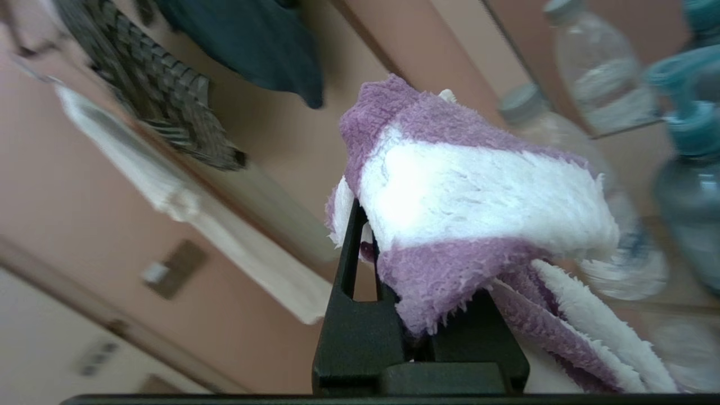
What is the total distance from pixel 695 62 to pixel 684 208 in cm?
9.4

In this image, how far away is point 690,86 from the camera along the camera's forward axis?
21.3cm

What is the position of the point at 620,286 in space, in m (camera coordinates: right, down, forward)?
(0.233, 0.071, 0.324)

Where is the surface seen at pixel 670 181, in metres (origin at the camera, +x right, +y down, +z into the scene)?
(0.211, -0.017, 0.247)

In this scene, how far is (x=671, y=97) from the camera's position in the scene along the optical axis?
0.713ft

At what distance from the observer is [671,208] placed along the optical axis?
248 millimetres

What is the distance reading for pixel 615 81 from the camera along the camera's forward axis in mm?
363

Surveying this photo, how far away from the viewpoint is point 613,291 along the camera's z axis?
33.4 centimetres

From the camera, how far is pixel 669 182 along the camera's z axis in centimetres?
24.7

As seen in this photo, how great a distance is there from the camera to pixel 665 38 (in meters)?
0.335

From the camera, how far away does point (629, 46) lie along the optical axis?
0.359 meters

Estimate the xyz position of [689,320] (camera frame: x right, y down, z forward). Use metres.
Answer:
(0.277, 0.096, 0.305)

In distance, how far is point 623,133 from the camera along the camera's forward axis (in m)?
0.338
